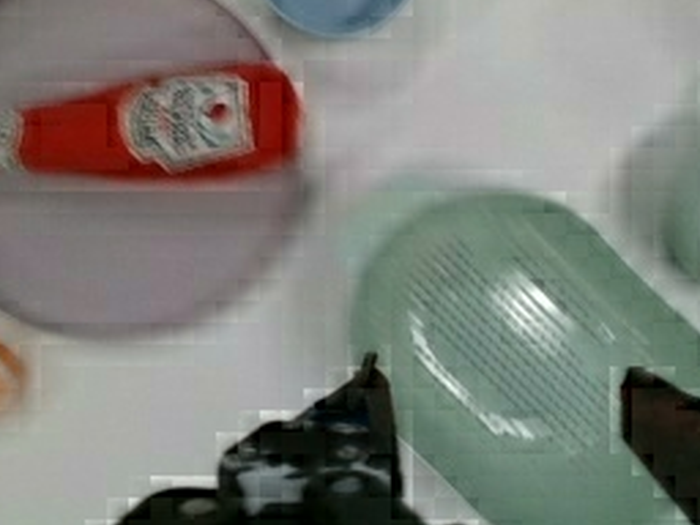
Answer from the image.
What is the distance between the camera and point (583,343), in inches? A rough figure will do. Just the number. 22
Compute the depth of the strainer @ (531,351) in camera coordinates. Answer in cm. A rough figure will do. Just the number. 57
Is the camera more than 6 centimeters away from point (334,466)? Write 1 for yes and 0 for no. 1
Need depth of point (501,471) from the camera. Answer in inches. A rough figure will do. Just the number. 22
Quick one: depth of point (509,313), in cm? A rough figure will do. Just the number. 57
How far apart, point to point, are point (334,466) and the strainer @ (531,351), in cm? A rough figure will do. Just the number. 47
